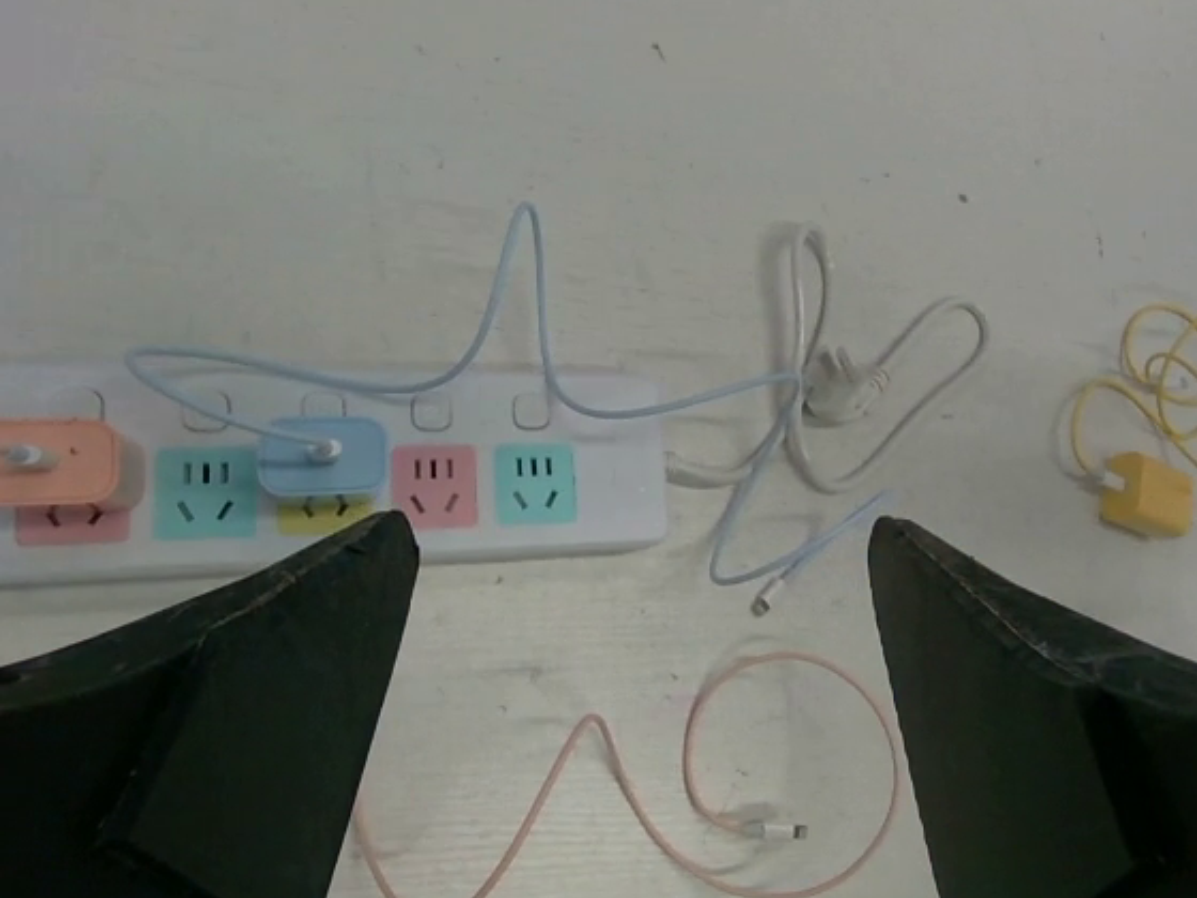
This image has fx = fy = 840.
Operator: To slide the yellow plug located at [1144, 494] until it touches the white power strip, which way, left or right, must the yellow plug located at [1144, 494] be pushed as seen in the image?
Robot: Left.
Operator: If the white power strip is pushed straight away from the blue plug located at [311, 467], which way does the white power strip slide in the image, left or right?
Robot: Right.
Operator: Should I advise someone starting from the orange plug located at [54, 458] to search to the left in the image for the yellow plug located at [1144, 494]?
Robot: No.
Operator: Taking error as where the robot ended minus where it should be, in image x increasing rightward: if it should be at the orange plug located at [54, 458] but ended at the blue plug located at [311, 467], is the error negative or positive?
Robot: Positive.
